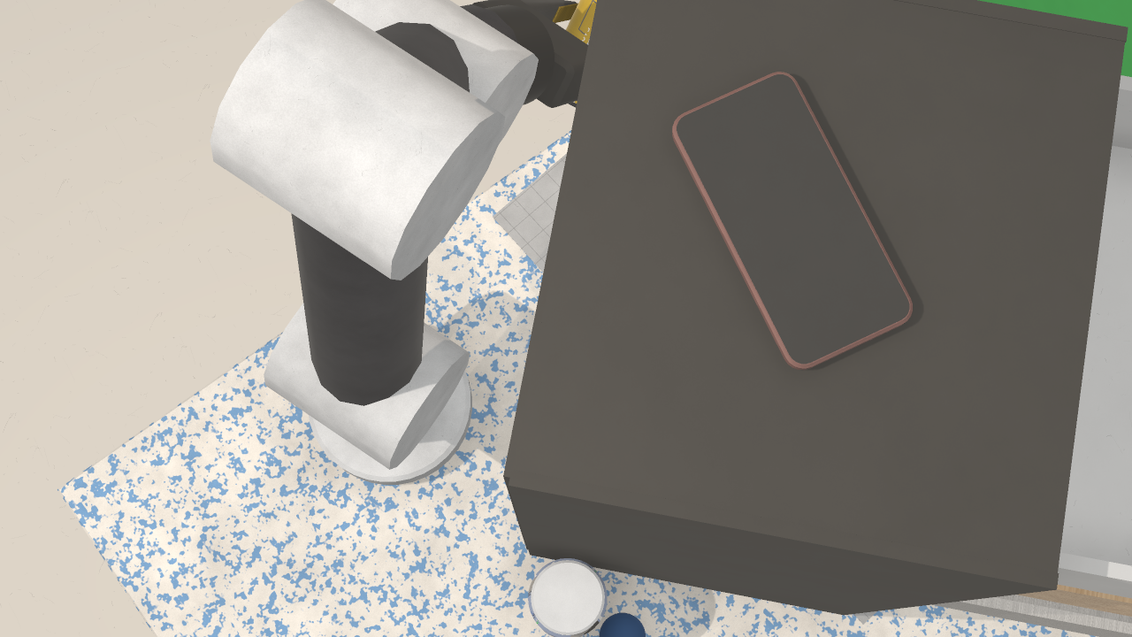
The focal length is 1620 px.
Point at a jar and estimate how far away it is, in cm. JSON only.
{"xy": [567, 598], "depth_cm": 126.6}
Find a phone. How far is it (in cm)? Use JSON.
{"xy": [791, 220], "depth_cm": 83.8}
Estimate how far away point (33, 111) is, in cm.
240.6
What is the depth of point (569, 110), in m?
2.410
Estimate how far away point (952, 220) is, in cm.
84.7
